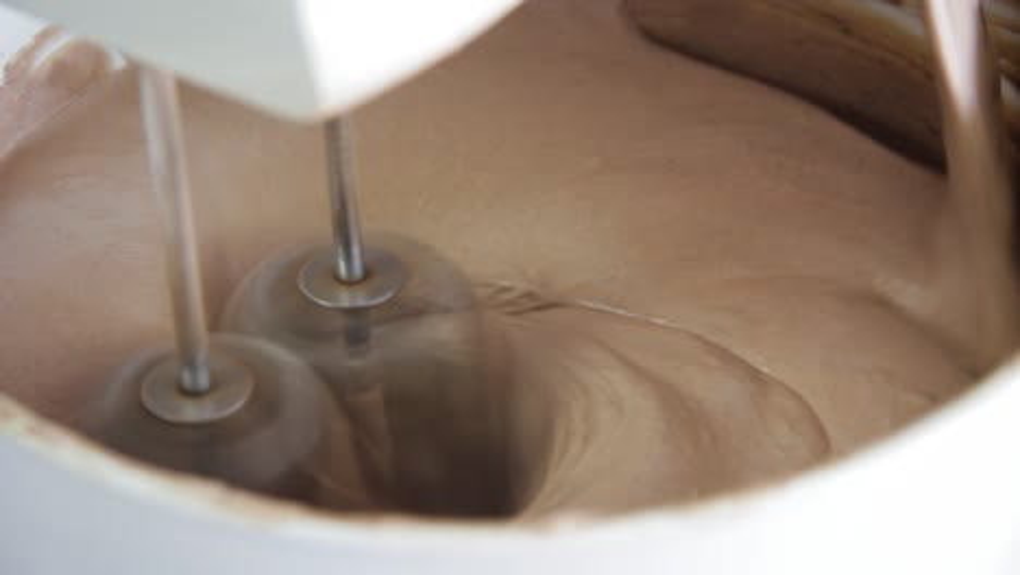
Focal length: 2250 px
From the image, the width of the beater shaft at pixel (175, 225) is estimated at 5 mm.
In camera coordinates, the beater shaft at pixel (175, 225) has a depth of 417 mm.
